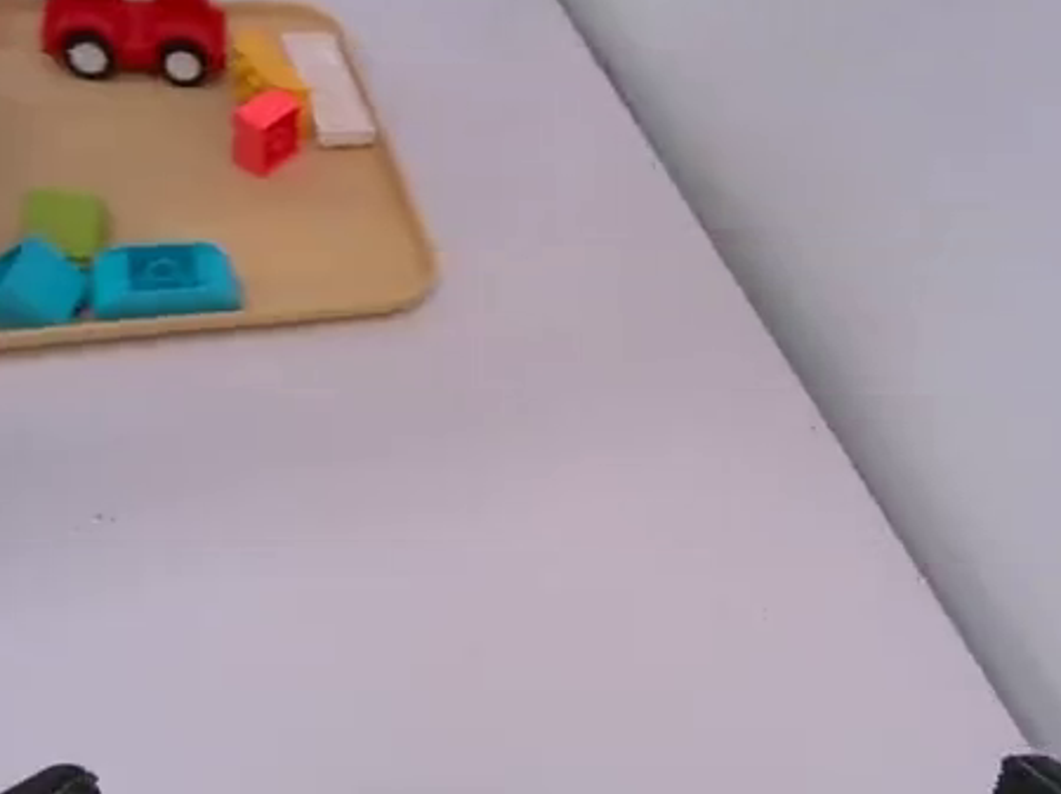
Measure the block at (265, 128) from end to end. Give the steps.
Real span ≈ 4.0 cm
Opposite edges: (265, 93), (265, 173)
Apparent span = 173 - 93 = 80 px
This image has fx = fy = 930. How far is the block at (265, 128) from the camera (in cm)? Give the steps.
Distance from the camera = focal length * real span / apparent span = 930 * 4.0 / 80 = 46.5 cm
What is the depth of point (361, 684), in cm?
34.7
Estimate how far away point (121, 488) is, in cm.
37.2
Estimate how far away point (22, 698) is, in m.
0.32
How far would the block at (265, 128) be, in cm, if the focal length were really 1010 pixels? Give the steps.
Distance from the camera = focal length * real span / apparent span = 1010 * 4.0 / 80 = 50.5 cm
